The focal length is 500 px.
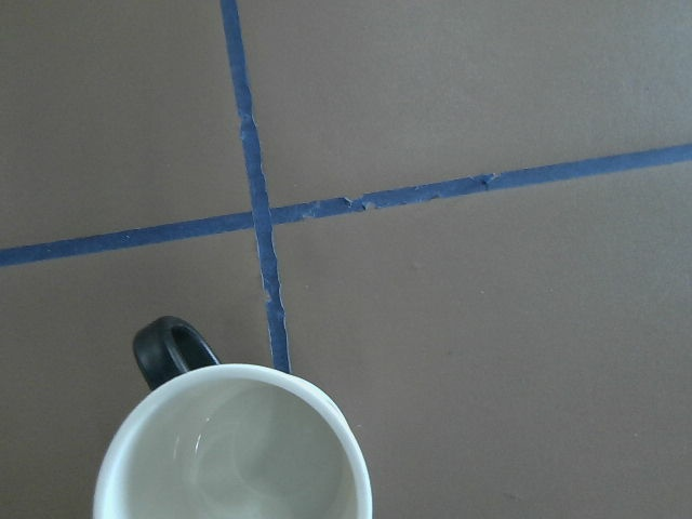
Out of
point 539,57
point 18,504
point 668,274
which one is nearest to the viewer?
point 18,504

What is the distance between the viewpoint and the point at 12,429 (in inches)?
10.15

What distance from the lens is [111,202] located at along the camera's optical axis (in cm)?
28.2

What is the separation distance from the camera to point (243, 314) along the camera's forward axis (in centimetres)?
27.0

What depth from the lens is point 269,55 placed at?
0.300m

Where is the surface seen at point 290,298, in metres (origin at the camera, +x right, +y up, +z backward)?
(-0.030, -0.020, -0.272)

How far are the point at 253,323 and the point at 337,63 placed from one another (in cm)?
16.1

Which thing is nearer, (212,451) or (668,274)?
(212,451)

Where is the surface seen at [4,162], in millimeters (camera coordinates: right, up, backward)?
(-195, 57, -286)

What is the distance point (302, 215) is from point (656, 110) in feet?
0.714

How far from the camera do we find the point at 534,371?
0.266 meters

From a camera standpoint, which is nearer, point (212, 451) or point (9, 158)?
point (212, 451)

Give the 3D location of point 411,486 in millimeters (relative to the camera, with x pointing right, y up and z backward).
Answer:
(33, -113, -254)

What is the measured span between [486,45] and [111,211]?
239 millimetres

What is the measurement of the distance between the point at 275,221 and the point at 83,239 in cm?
10.6

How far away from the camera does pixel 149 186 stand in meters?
0.284

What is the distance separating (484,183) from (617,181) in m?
0.076

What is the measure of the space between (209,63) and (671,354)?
0.307m

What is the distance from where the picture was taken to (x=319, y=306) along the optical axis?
271 mm

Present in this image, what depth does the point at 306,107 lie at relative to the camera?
294 millimetres

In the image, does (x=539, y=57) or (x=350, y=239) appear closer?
(x=350, y=239)

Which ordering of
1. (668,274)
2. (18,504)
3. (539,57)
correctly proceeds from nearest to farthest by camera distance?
(18,504)
(668,274)
(539,57)

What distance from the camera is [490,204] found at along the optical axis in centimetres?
28.3
